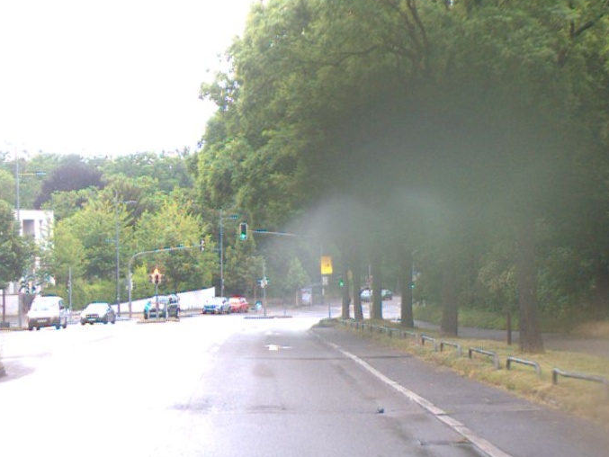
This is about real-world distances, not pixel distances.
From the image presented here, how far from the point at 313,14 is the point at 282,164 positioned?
645 inches

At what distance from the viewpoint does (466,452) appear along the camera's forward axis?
44.5 ft

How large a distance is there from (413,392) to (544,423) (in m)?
5.76

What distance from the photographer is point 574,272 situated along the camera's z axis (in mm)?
47161

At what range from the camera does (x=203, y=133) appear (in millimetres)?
49175

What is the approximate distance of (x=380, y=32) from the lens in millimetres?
26079

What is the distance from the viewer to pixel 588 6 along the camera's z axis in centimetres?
2696

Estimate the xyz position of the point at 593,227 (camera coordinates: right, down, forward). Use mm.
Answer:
(8041, -39, 40665)

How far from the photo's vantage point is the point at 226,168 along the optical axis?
4497 cm

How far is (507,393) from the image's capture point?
20.4m

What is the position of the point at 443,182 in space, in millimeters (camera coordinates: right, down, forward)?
(3677, -1163, 38516)

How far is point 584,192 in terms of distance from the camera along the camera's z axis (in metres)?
39.3

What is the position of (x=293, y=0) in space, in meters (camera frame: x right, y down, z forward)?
(-0.20, -4.12, 27.65)

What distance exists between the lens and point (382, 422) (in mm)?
16878

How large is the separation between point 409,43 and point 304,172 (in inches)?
424

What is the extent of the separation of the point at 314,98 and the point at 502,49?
13.0 meters
